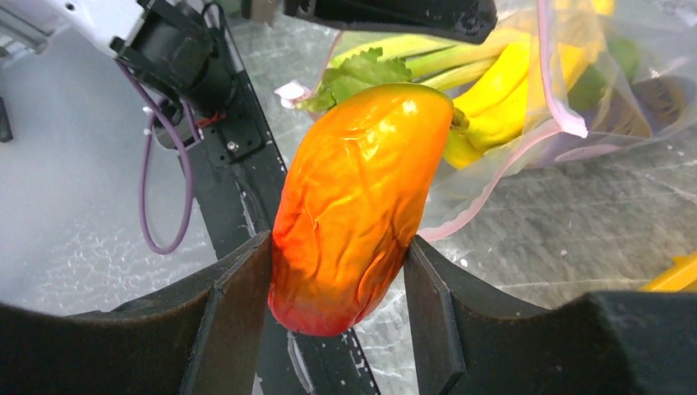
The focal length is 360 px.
farther of the point at (x=206, y=349) and the point at (x=255, y=94):
The point at (x=255, y=94)
deeper of the point at (x=382, y=358) and the point at (x=217, y=157):
The point at (x=217, y=157)
Euclidean distance the point at (x=417, y=93) to the point at (x=206, y=349):
8.9 cm
farther one between the point at (x=417, y=93) and the point at (x=136, y=271):
The point at (x=136, y=271)
estimated depth of the point at (x=316, y=166):
11.4 cm
